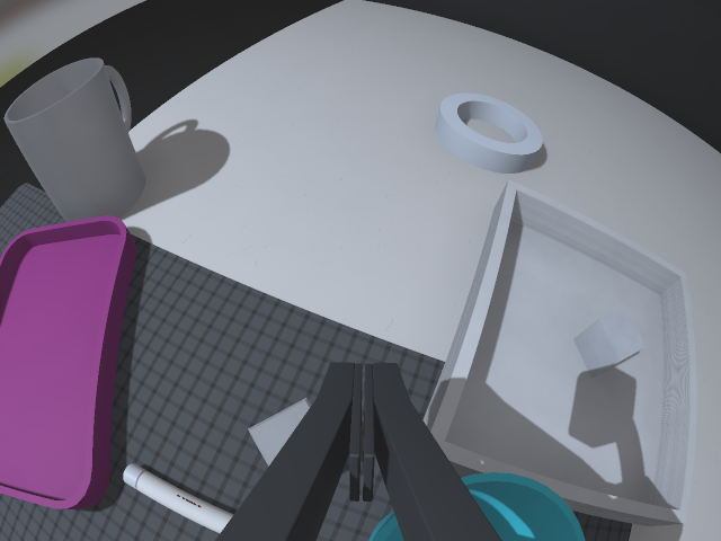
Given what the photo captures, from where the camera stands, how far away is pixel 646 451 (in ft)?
0.562

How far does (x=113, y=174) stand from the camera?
0.729ft

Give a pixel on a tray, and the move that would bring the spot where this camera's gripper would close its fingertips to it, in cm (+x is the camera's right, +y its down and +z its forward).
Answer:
(549,379), offset (11.9, 3.2, 8.8)

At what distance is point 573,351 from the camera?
8.38 inches

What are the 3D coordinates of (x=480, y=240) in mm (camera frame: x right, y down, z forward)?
(92, -23, 265)

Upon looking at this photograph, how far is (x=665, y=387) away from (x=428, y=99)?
37.3 centimetres

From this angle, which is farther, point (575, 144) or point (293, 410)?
point (575, 144)

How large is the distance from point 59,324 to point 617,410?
39.1 cm

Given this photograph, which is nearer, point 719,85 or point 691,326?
point 691,326

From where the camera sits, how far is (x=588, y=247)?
10.02 inches

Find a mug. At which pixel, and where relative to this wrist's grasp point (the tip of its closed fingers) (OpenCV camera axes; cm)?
(80, 140), offset (-19.1, -12.6, 6.9)

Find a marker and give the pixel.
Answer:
(176, 498)

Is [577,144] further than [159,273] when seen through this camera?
Yes

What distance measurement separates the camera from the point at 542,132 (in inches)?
14.64

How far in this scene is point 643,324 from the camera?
229 mm

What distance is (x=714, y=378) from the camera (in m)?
0.206

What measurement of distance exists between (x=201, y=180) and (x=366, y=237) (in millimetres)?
150

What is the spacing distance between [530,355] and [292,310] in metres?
0.154

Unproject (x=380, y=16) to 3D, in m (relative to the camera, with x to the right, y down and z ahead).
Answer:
(0.037, -0.481, 0.566)

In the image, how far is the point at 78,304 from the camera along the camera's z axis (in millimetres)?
200
